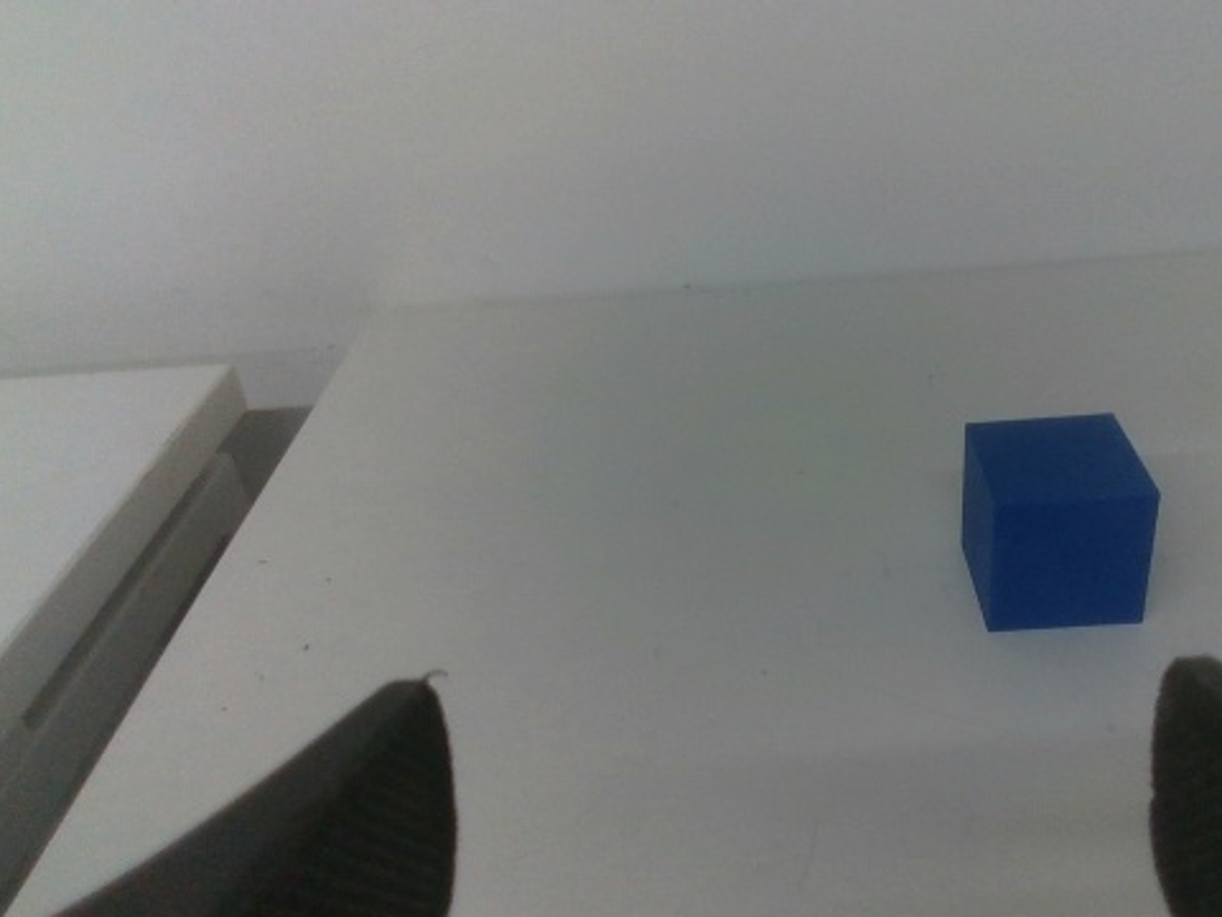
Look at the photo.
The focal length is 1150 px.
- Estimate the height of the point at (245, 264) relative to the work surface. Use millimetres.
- 27 millimetres
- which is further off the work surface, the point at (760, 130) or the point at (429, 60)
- the point at (429, 60)
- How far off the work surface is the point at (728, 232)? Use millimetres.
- 29 millimetres
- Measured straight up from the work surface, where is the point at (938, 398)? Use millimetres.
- 0 millimetres
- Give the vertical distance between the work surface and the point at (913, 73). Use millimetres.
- 103 millimetres
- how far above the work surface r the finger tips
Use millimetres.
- 159 millimetres
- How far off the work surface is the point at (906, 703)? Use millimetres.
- 0 millimetres
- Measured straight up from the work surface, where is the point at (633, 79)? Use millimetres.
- 109 millimetres
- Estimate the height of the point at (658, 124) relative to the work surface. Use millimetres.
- 87 millimetres
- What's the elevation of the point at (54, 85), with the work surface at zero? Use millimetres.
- 123 millimetres
